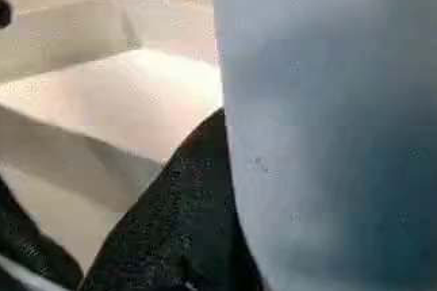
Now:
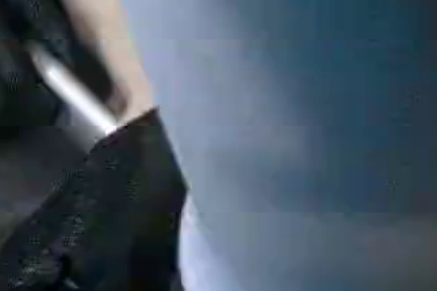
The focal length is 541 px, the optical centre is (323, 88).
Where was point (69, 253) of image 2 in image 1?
on the gripper
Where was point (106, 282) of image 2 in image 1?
on the gripper
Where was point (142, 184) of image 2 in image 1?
on the gripper
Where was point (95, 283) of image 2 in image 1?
on the gripper
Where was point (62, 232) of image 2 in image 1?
on the gripper
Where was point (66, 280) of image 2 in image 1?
on the gripper
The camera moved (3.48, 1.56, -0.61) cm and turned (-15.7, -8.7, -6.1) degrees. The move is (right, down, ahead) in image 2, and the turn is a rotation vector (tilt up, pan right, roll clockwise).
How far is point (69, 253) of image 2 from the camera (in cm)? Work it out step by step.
Match in image 1: it moves with the camera, so can't triangulate
Estimated depth ≈ 6.5 cm
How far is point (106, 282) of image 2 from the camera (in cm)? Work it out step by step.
Match in image 1: it moves with the camera, so can't triangulate
Estimated depth ≈ 6.6 cm
